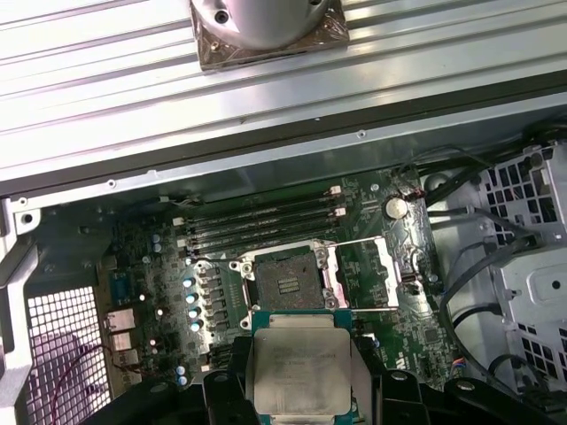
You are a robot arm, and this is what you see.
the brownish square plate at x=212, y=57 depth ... 14.3 in
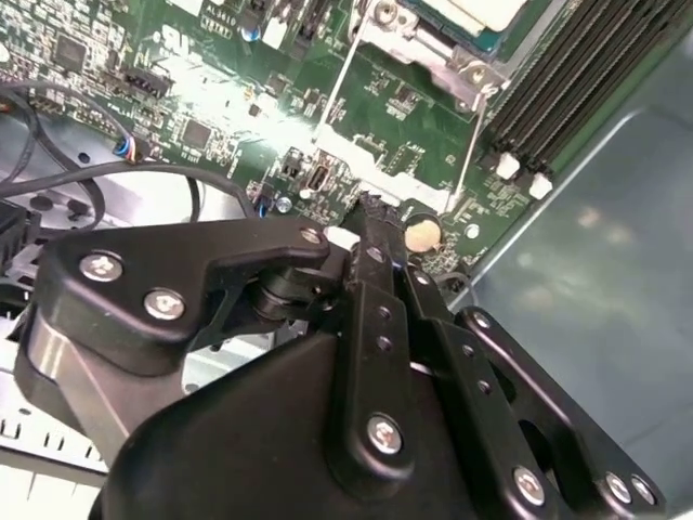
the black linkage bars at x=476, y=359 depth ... 3.7 in
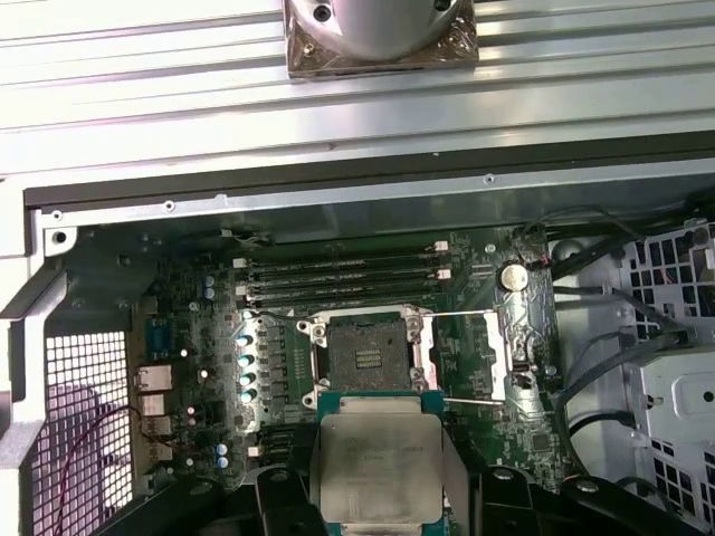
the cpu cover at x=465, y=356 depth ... 13.0 in
